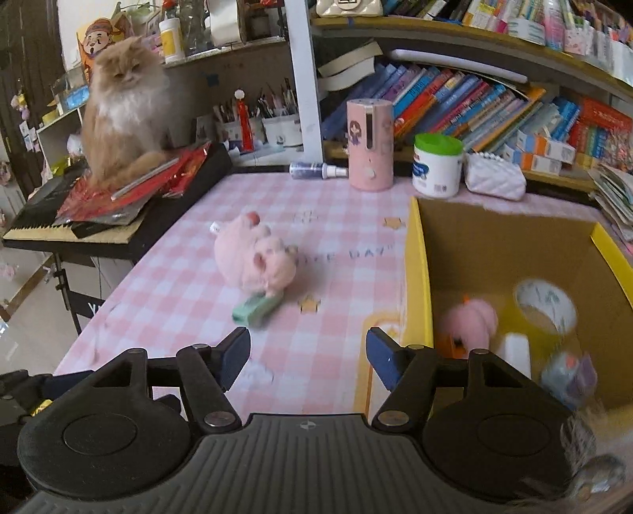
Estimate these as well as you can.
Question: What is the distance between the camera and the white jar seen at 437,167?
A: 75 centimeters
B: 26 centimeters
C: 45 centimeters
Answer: C

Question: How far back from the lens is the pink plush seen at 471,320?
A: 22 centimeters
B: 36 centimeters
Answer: A

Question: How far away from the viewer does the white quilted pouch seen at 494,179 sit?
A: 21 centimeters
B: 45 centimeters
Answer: B

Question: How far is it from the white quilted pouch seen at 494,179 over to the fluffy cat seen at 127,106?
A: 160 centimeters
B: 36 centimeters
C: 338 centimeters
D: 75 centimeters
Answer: D

